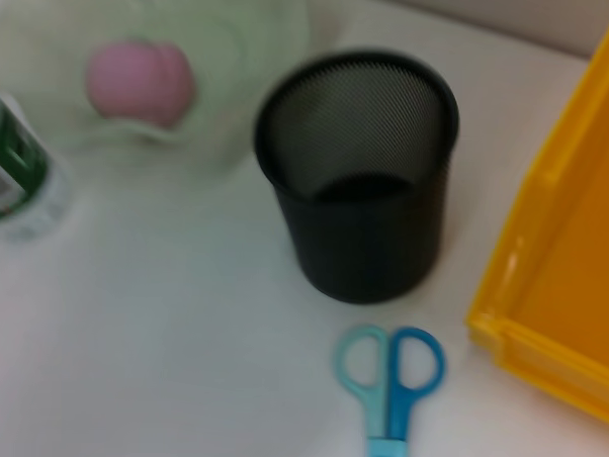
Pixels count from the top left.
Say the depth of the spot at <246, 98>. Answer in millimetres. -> Close to 400 millimetres.
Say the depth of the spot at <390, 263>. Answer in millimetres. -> Close to 278 millimetres.
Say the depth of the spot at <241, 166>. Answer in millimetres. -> Close to 374 millimetres.
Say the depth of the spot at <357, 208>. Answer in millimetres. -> Close to 231 millimetres.
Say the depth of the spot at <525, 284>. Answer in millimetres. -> Close to 281 millimetres.
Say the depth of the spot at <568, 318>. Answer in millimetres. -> Close to 296 millimetres.
